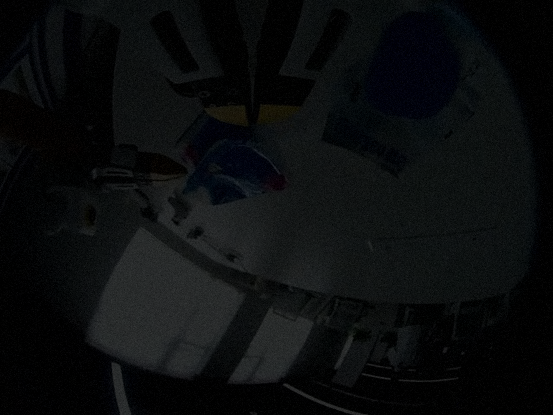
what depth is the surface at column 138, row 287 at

161.4 centimeters

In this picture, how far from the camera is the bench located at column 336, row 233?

33.7 centimeters

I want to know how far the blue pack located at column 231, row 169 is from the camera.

17.5 centimeters

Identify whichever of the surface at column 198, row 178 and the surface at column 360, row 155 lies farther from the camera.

the surface at column 198, row 178

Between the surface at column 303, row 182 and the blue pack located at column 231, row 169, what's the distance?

13.3 centimeters

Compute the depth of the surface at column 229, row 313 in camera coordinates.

229.4 centimeters

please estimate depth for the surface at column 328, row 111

16.1 centimeters

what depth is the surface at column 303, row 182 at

26.8 centimeters

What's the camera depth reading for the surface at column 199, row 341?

192.2 centimeters

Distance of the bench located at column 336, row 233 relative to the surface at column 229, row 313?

256.4 centimeters

